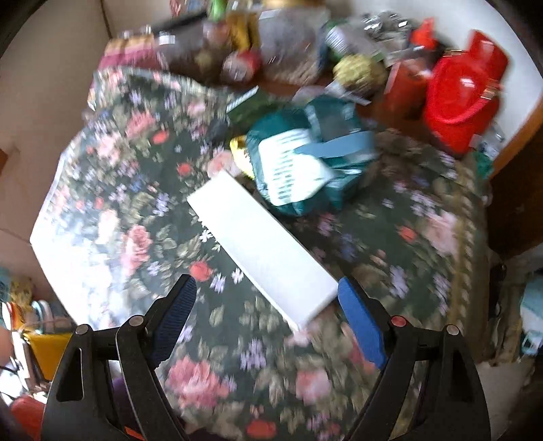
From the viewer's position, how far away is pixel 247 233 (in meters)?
0.16

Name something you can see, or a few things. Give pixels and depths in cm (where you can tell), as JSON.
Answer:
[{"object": "yellow bin", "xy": [48, 349]}, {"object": "teal bag", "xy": [305, 163], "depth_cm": 15.7}, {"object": "long white box", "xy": [261, 251], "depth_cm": 15.3}, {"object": "floral tablecloth", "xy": [143, 217], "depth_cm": 20.1}]

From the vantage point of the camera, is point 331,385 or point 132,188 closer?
point 331,385

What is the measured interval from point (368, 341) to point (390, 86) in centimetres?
34.8

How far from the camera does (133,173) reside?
227 mm

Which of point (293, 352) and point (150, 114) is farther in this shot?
point (150, 114)

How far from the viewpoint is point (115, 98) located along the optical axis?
0.26 metres

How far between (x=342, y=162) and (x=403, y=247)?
0.10 meters

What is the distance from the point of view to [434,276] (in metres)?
0.15

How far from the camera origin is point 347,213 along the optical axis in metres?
0.18

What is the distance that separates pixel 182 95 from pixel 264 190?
0.25 meters

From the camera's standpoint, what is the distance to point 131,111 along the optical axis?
0.893 ft

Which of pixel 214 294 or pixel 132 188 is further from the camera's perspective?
pixel 132 188

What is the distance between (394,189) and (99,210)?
0.36m

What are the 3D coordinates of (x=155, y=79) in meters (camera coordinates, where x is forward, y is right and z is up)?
(0.260, -0.190, 0.252)

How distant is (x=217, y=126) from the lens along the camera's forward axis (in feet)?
0.77

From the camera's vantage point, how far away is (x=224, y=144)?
0.22m

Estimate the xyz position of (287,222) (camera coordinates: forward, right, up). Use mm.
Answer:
(182, 19, 2)
